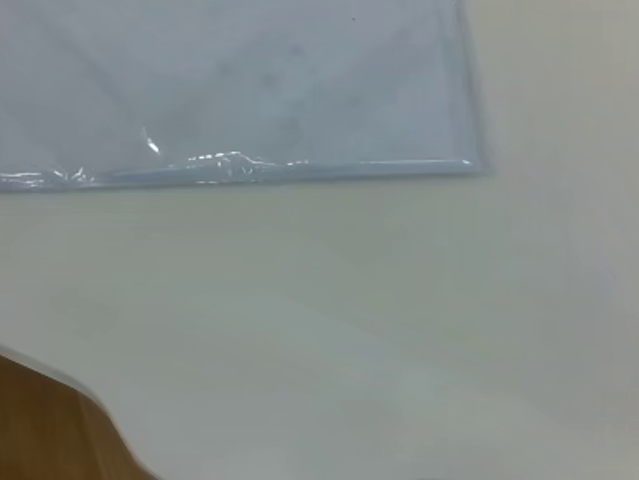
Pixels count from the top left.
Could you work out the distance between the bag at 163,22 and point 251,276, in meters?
0.154 meters
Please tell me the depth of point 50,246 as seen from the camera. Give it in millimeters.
484 millimeters
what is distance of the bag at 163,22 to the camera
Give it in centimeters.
53.9 centimeters
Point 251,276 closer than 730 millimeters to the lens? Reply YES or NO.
YES
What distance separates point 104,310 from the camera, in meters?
0.471 meters
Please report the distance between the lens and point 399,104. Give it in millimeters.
527 millimeters
